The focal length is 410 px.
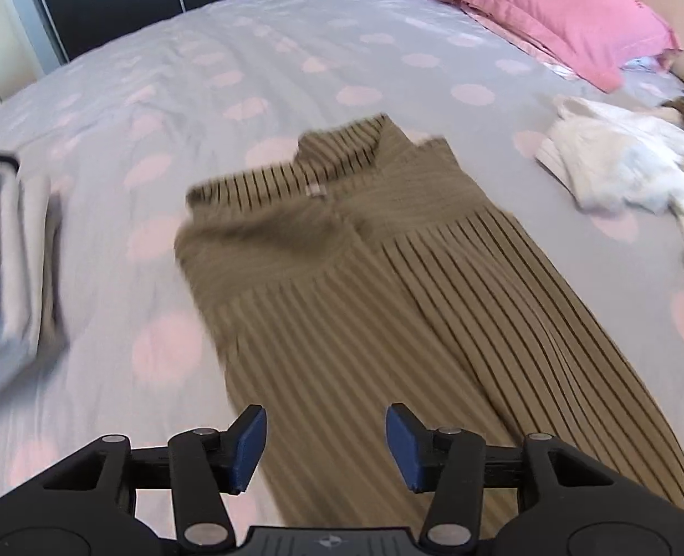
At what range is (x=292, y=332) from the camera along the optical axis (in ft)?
1.067

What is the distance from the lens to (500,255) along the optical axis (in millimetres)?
356

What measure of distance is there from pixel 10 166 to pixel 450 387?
23.28 inches

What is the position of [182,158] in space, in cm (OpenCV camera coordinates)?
(-21.0, -16.3, 51.5)

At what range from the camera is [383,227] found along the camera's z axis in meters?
0.374

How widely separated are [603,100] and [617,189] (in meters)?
0.339

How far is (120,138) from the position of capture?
576 mm

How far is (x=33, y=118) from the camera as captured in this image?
0.729m

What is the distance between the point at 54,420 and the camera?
295 millimetres

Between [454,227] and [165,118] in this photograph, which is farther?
[165,118]

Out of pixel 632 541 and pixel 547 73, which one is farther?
pixel 547 73

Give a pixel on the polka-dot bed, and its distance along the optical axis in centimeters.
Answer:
[216, 90], 63.7 centimeters

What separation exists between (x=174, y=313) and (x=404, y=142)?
30.5 cm

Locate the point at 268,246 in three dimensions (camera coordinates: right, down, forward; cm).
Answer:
(-6.6, -2.9, 37.7)

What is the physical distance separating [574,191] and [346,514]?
40.0 cm

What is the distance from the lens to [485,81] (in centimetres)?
60.6

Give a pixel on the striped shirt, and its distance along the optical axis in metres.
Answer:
(382, 278), 0.346 metres

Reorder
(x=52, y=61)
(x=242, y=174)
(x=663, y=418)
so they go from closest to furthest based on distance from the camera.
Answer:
(x=663, y=418), (x=242, y=174), (x=52, y=61)

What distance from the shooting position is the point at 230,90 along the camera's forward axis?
0.630m
